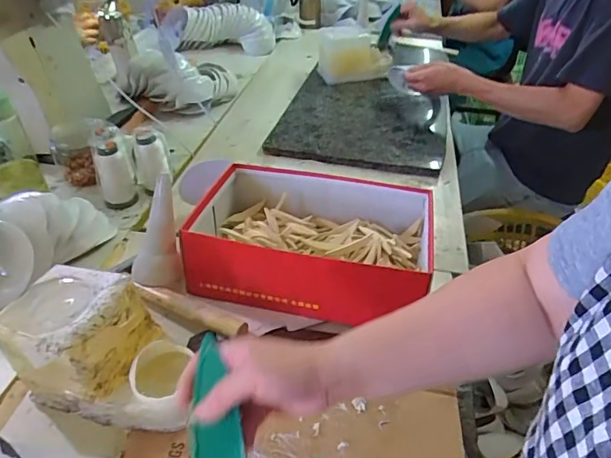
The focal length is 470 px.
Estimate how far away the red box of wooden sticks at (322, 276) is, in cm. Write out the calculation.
Edges: (180, 227), (432, 264)
Physical size ≈ 36.7 cm
Size in pixels = sqrt((432 - 180)^2 + (264 - 227)^2) = 255 px
Depth = focal length * physical size / size in pixels = 470 * 36.7 / 255 = 67.6 cm
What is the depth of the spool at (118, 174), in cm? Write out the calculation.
Edges: (106, 141), (125, 208)
Physical size ≈ 12.5 cm
Size in pixels = sqrt((125 - 106)^2 + (208 - 141)^2) = 70 px
Depth = focal length * physical size / size in pixels = 470 * 12.5 / 70 = 83.9 cm
